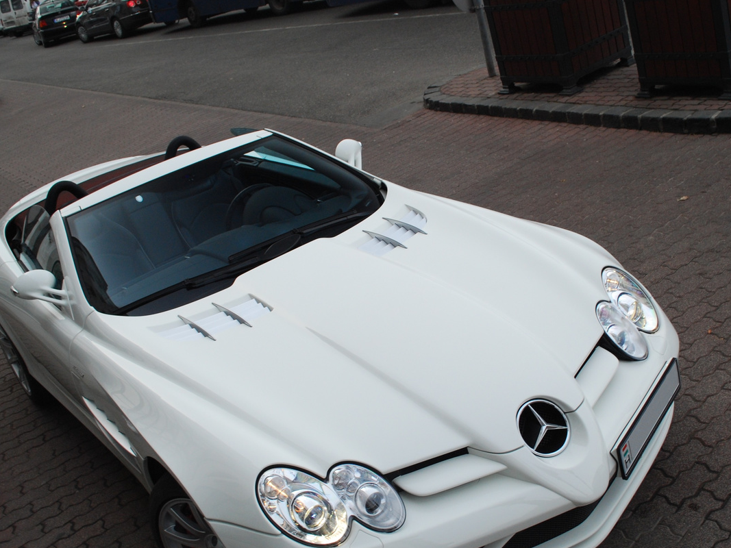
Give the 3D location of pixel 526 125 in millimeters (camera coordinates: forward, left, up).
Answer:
(8768, -1673, 1545)

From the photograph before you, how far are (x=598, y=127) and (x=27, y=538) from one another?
614 centimetres

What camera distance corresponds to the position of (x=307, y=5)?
2508 cm

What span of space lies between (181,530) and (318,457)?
849 millimetres

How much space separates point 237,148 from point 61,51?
29231 mm

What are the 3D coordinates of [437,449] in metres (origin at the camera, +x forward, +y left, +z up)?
(2.73, -0.23, -0.57)

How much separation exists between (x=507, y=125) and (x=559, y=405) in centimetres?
648

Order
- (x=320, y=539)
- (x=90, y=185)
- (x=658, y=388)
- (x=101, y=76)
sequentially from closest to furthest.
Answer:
(x=320, y=539) → (x=658, y=388) → (x=90, y=185) → (x=101, y=76)

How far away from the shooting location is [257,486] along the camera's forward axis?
8.85 feet

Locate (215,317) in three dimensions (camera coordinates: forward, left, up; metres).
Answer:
(3.48, 0.60, -0.18)

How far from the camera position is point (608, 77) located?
929 centimetres

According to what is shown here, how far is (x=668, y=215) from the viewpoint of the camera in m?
5.83

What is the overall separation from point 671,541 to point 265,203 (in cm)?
240

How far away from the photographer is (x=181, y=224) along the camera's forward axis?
4.08 meters

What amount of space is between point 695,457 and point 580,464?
1036 millimetres

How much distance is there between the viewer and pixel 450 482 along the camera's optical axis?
8.77 ft

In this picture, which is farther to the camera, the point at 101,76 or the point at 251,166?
the point at 101,76

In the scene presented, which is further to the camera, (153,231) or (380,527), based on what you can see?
(153,231)

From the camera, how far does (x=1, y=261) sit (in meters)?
4.98

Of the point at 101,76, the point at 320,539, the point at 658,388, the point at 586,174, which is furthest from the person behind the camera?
the point at 101,76

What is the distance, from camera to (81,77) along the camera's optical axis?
22.2 m

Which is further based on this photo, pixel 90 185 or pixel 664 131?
pixel 664 131

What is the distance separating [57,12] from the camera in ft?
111
